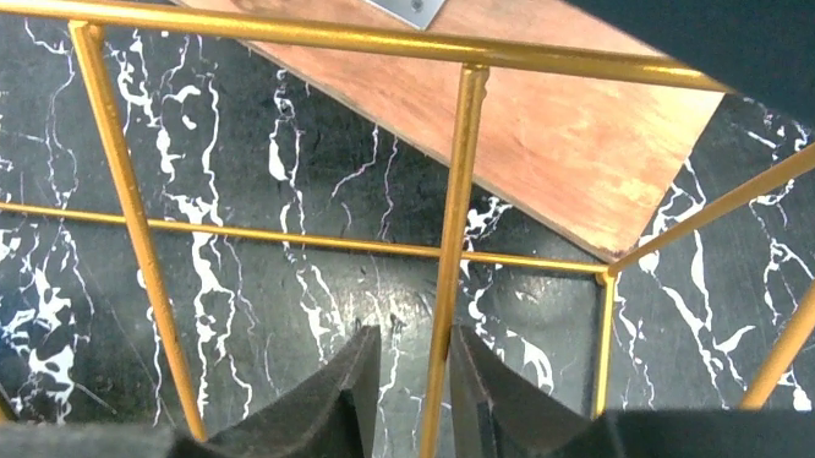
Input: sideways move needed to align with the brown wooden board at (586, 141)? I need it in cm.
Output: right: 10.4 centimetres
Input: If the end effector travels 23 centimetres straight along where it's pointed, does it stop short of the brown wooden board? Reply YES or NO.
Output: NO
